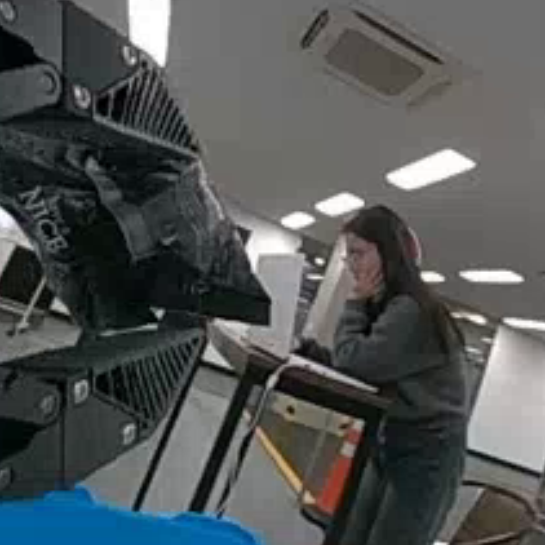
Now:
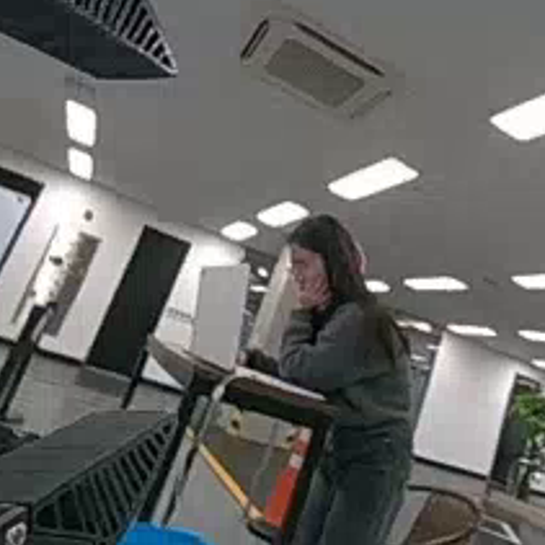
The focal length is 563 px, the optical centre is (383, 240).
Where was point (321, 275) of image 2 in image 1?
[376, 265]
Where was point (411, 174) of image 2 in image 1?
[469, 165]
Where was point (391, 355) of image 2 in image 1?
[445, 347]
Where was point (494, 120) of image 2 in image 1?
out of view
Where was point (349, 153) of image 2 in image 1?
[406, 143]
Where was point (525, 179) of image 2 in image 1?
out of view
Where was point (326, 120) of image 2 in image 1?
[384, 109]
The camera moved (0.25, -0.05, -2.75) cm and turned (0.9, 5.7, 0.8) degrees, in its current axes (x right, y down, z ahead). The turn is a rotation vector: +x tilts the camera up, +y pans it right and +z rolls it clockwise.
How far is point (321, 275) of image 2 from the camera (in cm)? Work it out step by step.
Same point in image 1: (376, 265)
Lens distortion: small
Without the rotation = (376, 265) rotated by (-0.9, -5.7, -0.8) degrees = (320, 275)
Parallax in x = 320 - 321 = -1 px, too small to triangulate
Depth by eye ≈ 162.1 cm
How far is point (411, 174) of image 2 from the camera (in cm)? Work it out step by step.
Same point in image 1: (469, 165)
Lens distortion: small
Without the rotation = (469, 165) rotated by (-0.9, -5.7, -0.8) degrees = (411, 174)
Parallax in x = 411 - 411 = 0 px, too small to triangulate
Depth by eye ≈ 433.6 cm
